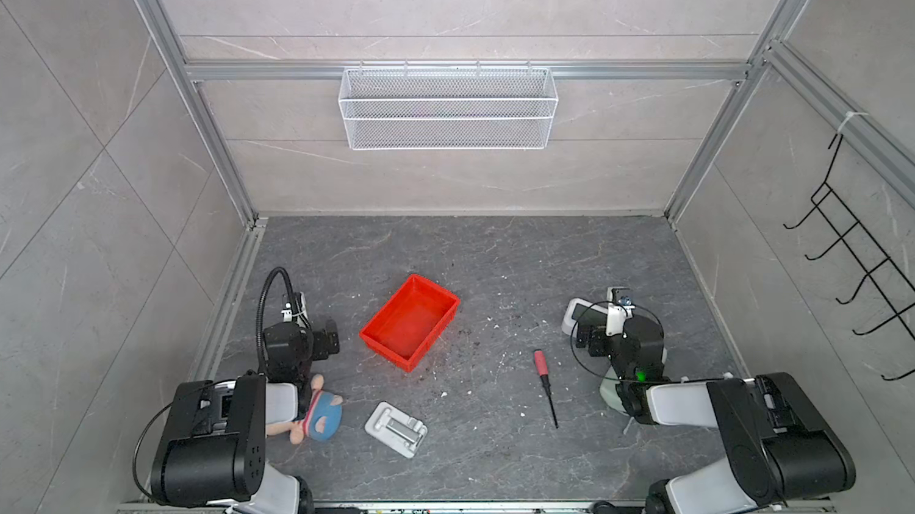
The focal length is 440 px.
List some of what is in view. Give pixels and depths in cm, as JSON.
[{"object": "white wire mesh basket", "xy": [378, 107], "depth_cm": 92.1}, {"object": "black wire hook rack", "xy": [909, 306], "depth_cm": 63.6}]
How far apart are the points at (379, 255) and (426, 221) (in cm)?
17.1
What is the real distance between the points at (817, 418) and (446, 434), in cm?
57.4
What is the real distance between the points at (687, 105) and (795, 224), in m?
0.359
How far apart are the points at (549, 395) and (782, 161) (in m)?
0.653
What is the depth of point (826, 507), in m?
0.788
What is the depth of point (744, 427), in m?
0.470
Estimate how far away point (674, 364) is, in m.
0.958
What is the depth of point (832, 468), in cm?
44.7
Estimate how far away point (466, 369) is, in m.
0.944
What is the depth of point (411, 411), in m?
0.883
